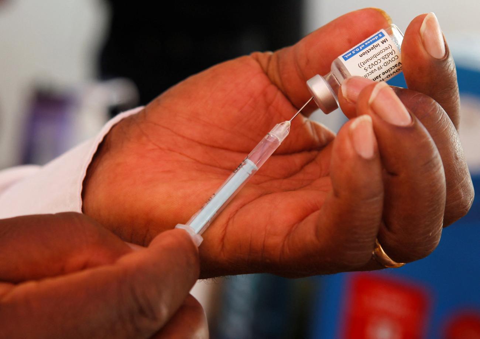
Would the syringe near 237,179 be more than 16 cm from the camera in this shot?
Yes
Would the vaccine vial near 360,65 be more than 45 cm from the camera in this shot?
No
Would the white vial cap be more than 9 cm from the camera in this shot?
Yes
